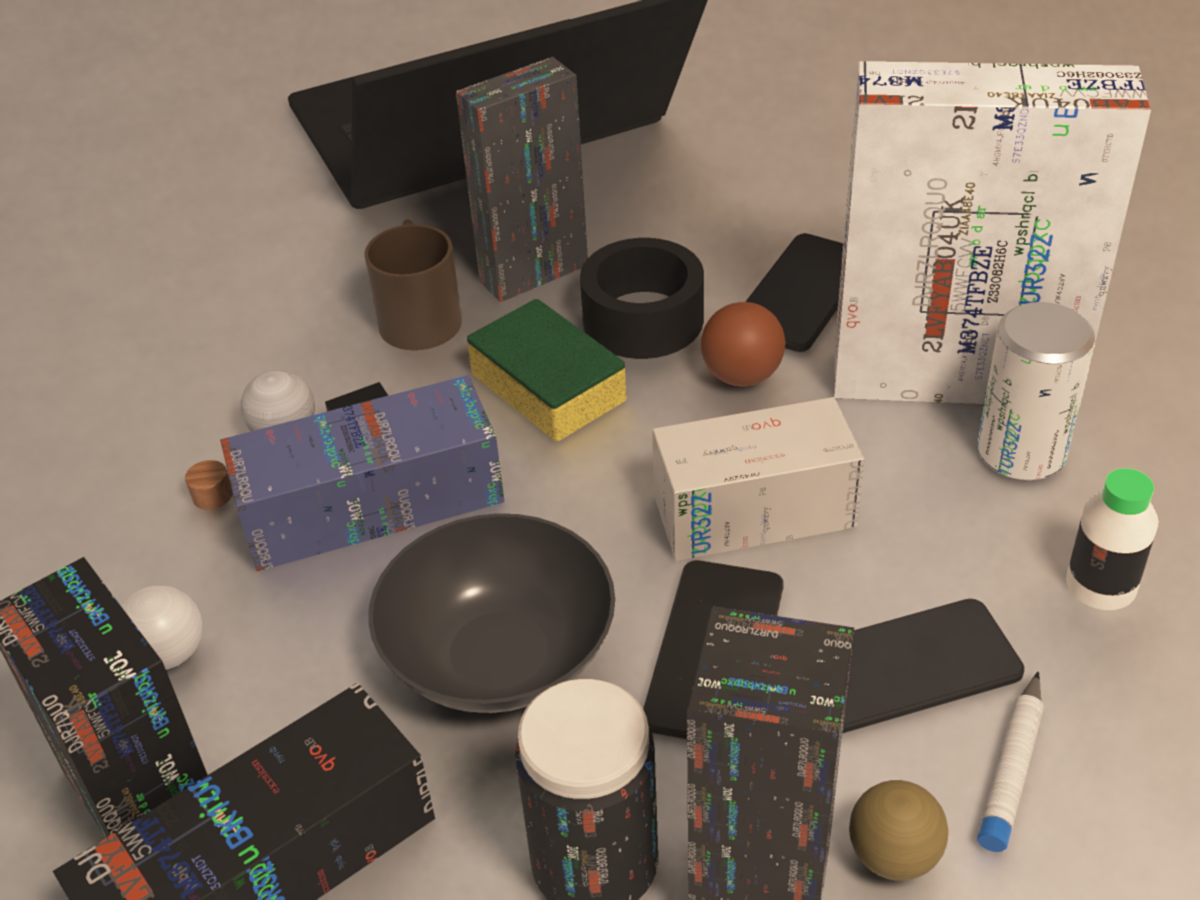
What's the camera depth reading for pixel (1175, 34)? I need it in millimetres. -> 1566 mm
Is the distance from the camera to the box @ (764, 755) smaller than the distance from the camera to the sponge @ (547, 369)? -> yep
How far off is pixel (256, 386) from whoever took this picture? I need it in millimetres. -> 1141 mm
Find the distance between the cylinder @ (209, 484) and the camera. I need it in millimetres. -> 1111 mm
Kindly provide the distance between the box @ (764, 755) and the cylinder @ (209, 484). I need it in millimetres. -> 544 mm
